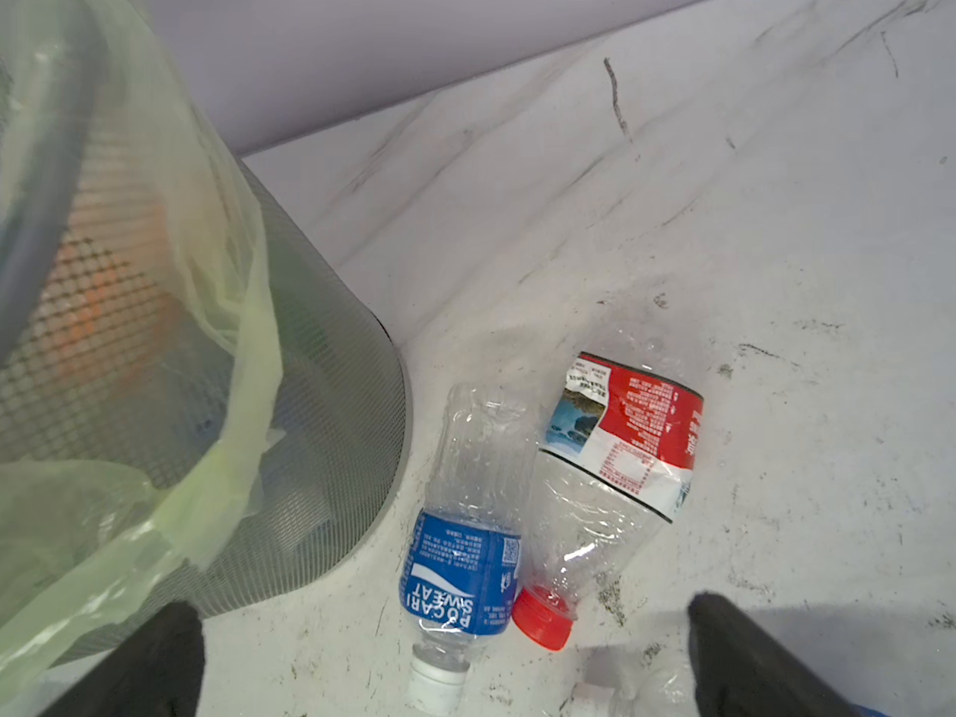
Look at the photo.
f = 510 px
How much jaw opening does the tall bottle at (458, 578) require (metres)?
0.059
